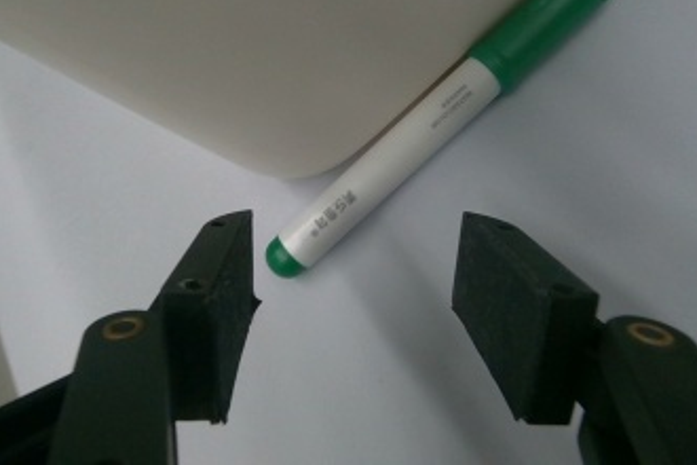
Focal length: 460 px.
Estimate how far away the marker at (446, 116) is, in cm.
14.0
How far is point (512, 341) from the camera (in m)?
0.08
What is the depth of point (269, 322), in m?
0.16
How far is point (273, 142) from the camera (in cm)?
12.6
